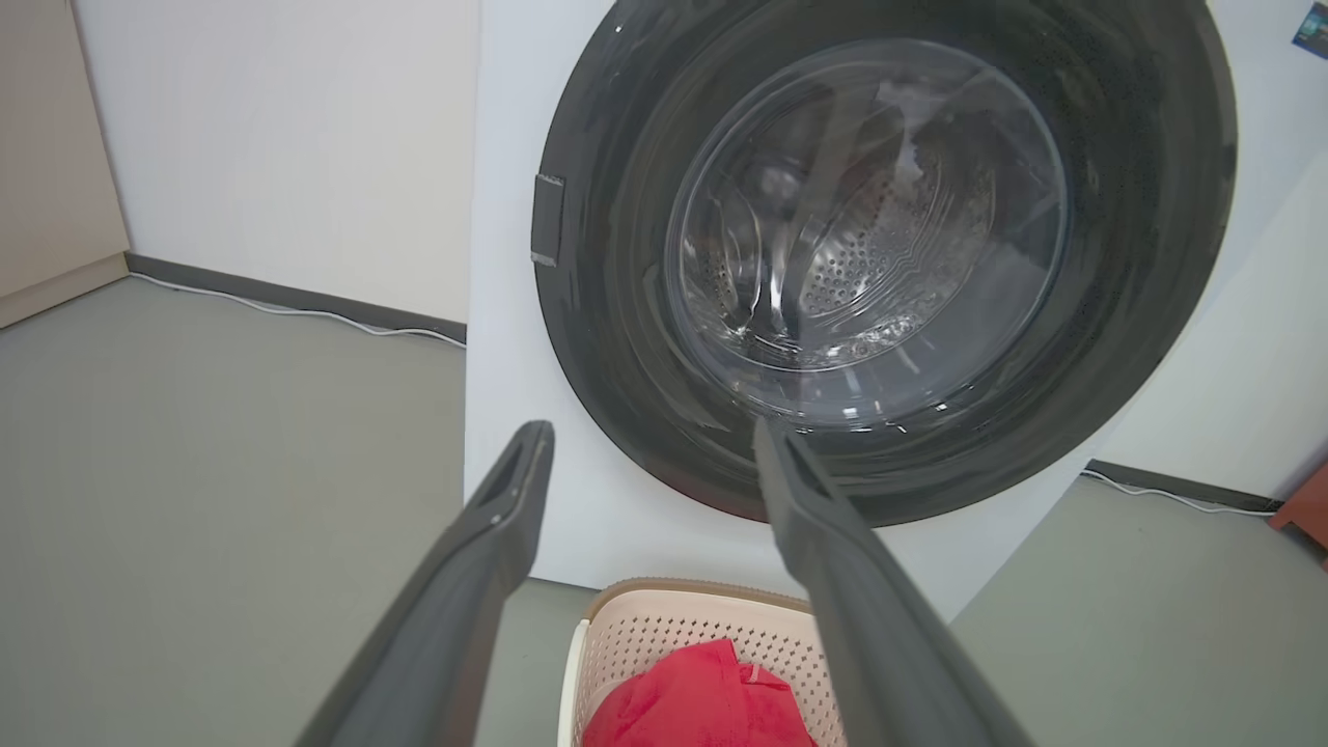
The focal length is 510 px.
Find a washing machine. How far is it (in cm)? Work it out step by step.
Location: (874, 221)
Edge pixels: (472, 309), (1201, 309)
Size in the image = 1201 - 472 = 729 px
Real size ~ 53.4 cm
Depth = focal length * real size / size in the image = 510 * 53.4 / 729 = 37.4 cm
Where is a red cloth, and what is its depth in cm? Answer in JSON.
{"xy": [708, 701], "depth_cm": 43.8}
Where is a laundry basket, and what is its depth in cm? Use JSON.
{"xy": [652, 615], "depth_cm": 47.5}
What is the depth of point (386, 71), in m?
0.758
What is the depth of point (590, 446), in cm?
46.8
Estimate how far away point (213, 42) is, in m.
0.749
